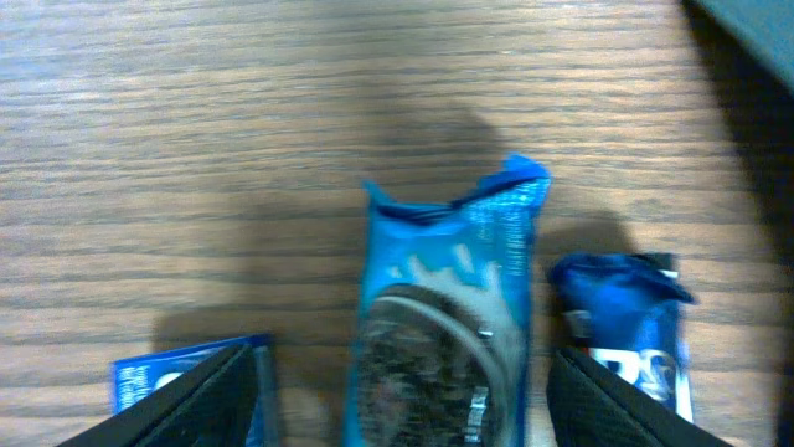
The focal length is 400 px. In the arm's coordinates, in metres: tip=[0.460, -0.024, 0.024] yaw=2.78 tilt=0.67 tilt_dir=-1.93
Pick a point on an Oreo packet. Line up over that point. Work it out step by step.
Oreo packet: at (437, 385)
Spot straight below the gripper: (395, 366)
Offset right in the image ≈ 0.008 m
Offset up in the image ≈ -0.002 m
Image right, in the arm's axes = (cos(yaw), sin(yaw)) = (cos(2.78), sin(2.78)) = (-0.935, 0.354)
Image up, in the arm's axes = (-sin(yaw), cos(yaw)) = (-0.354, -0.935)
Move = offset right * image right + offset up * image up = 0.008 * (-0.935, 0.354) + (-0.002) * (-0.354, -0.935) = (-0.007, 0.005) m
Target = tip + move = (0.460, -0.024) + (-0.007, 0.005) = (0.453, -0.019) m
Length of the move = sqrt((-0.007)^2 + 0.005^2) = 0.009 m
Already lined up (within 0.02 m)? 0.009 < 0.02, so yes
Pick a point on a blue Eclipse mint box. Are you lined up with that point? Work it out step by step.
Blue Eclipse mint box: at (142, 374)
Spot straight below the gripper: (395, 366)
Offset right in the image ≈ -0.067 m
Offset up in the image ≈ -0.004 m
Image right, in the arm's axes = (cos(yaw), sin(yaw)) = (cos(2.78), sin(2.78)) = (-0.935, 0.354)
Image up, in the arm's axes = (-sin(yaw), cos(yaw)) = (-0.354, -0.935)
Move = offset right * image right + offset up * image up = -0.067 * (-0.935, 0.354) + (-0.004) * (-0.354, -0.935) = (0.064, -0.020) m
Target = tip + move = (0.460, -0.024) + (0.064, -0.020) = (0.524, -0.044) m
Length of the move = sqrt(0.064^2 + (-0.020)^2) = 0.067 m
Lined up (within 0.02 m)? 0.067 >= 0.02, so no
